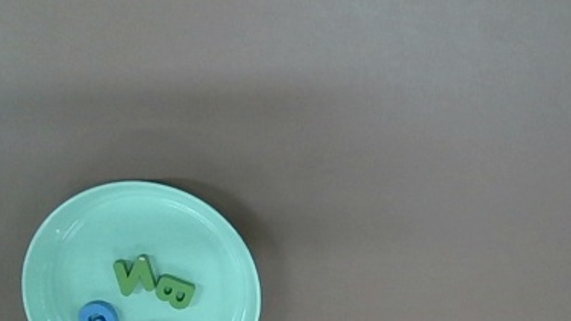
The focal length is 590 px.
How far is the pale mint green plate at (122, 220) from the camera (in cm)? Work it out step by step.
True size ≈ 19.7 cm
Edges: (23, 291), (260, 291)
Size in pixels = 260 - 23 = 237 px
Depth = focal length · true size / size in pixels = 590 · 19.7 / 237 = 49.0 cm
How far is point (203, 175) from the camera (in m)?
0.494
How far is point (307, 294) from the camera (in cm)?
52.4
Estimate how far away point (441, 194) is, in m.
0.504
